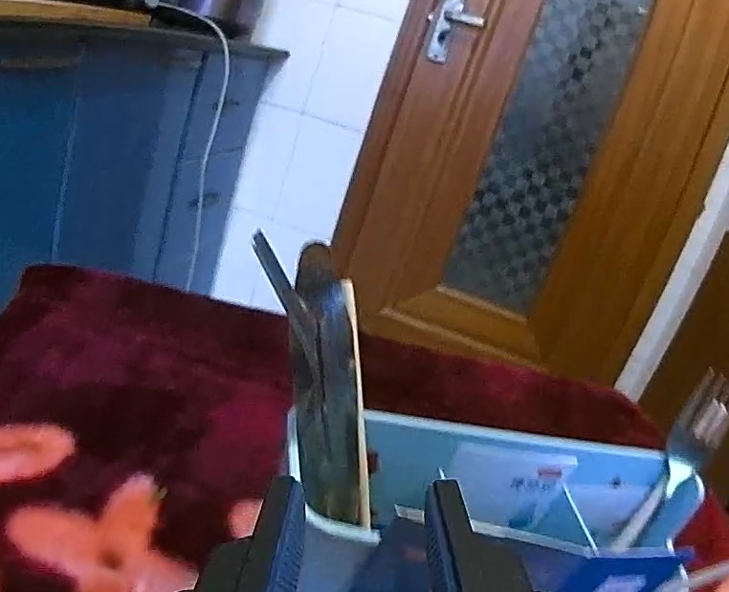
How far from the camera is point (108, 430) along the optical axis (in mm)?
304

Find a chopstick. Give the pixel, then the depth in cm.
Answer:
[358, 405], 18.9 cm

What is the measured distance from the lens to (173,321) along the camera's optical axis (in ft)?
1.431

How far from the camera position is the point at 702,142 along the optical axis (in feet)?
4.256

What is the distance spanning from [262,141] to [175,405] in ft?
4.196

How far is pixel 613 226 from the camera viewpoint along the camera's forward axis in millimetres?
1415

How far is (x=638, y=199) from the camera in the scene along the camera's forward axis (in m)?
1.381

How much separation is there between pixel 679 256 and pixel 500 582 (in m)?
1.554

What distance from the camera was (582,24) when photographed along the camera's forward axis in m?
1.267

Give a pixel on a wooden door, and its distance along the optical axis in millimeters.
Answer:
(575,71), 1312 millimeters

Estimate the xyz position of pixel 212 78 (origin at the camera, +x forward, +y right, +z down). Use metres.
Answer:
(1.136, -0.311, -0.451)

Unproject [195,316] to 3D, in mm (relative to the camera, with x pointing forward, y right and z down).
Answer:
(454, -133, 15)

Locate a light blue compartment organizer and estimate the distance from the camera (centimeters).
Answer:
[479, 431], 22.9 centimeters

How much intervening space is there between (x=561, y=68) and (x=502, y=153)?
265mm

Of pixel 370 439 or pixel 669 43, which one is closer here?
pixel 370 439

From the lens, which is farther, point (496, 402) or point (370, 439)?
point (496, 402)

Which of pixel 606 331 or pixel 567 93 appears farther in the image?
pixel 606 331

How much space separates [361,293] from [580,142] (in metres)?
0.695

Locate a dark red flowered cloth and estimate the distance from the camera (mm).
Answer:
(97,415), 313 mm

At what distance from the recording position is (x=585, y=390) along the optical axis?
0.558 m

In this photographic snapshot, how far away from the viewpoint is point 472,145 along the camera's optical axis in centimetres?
141.3
